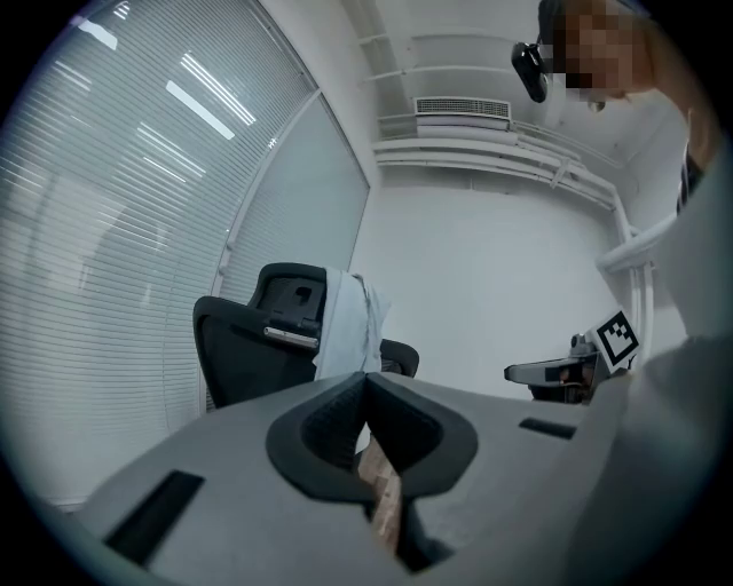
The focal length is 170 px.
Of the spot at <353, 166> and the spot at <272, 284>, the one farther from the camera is the spot at <353, 166>.
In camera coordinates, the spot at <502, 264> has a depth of 148 cm.
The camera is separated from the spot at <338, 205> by 131 cm.
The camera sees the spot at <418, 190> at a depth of 191 cm.
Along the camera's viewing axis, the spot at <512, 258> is 146 cm out.
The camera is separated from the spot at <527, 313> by 133 cm.
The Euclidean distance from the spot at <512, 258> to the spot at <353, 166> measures 182 cm.
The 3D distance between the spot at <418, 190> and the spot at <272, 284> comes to 214 cm.
